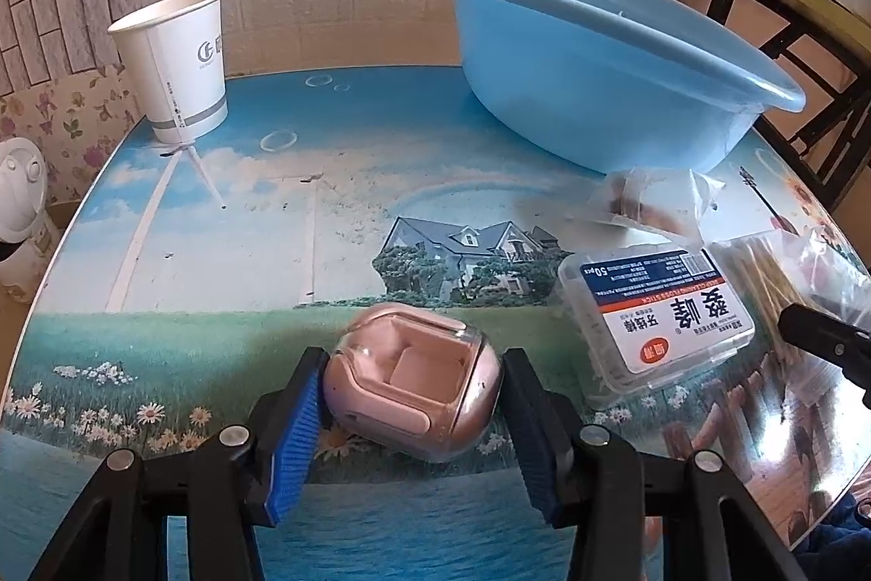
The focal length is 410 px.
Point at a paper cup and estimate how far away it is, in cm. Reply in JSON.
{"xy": [167, 43], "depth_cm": 16.4}
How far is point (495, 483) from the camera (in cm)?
10.6
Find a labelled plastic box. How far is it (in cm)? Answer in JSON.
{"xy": [656, 314], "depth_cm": 12.0}
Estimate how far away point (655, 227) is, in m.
0.149
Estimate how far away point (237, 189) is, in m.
0.187
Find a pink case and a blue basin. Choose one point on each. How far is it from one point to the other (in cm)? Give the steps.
Pink case: at (411, 379), depth ≈ 10.4 cm
Blue basin: at (598, 67), depth ≈ 14.8 cm
Offset in the image plane ≈ 13.8 cm
Depth offset = 14.8 - 10.4 = 4.4 cm
Distance = √(offset in the image plane² + depth offset²) = √(13.8² + 4.4²) = 14.5 cm
